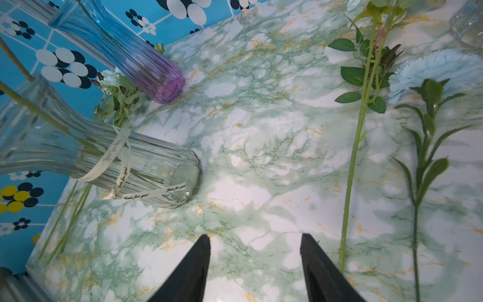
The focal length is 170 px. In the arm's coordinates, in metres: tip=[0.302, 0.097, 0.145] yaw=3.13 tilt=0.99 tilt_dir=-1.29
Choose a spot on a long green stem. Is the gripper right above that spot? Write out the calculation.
Long green stem: at (353, 162)
Spot straight below the gripper: (296, 242)
Offset right in the image ≈ 0.080 m
Offset up in the image ≈ 0.083 m
Image right, in the arm's axes = (cos(yaw), sin(yaw)) = (cos(3.13), sin(3.13)) = (-1.000, 0.012)
Image up, in the arm's axes = (-sin(yaw), cos(yaw)) = (-0.012, -1.000)
Move = offset right × image right + offset up × image up = 0.080 × (-1.000, 0.012) + 0.083 × (-0.012, -1.000) = (-0.081, -0.082) m
New position = tip + move = (0.302, 0.097) + (-0.081, -0.082) = (0.221, 0.015) m
Length of the move = √((-0.081)² + (-0.082)²) = 0.115 m
Lined up (within 0.02 m)? 0.115 ≥ 0.02, so no
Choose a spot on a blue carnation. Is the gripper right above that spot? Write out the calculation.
Blue carnation: at (434, 70)
Spot straight below the gripper: (296, 242)
Offset right in the image ≈ 0.161 m
Offset up in the image ≈ 0.143 m
Image right, in the arm's axes = (cos(yaw), sin(yaw)) = (cos(3.13), sin(3.13)) = (-1.000, 0.012)
Image up, in the arm's axes = (-sin(yaw), cos(yaw)) = (-0.012, -1.000)
Move = offset right × image right + offset up × image up = 0.161 × (-1.000, 0.012) + 0.143 × (-0.012, -1.000) = (-0.163, -0.141) m
New position = tip + move = (0.302, 0.097) + (-0.163, -0.141) = (0.139, -0.044) m
Length of the move = √((-0.163)² + (-0.141)²) = 0.216 m
Lined up (within 0.02 m)? 0.216 ≥ 0.02, so no
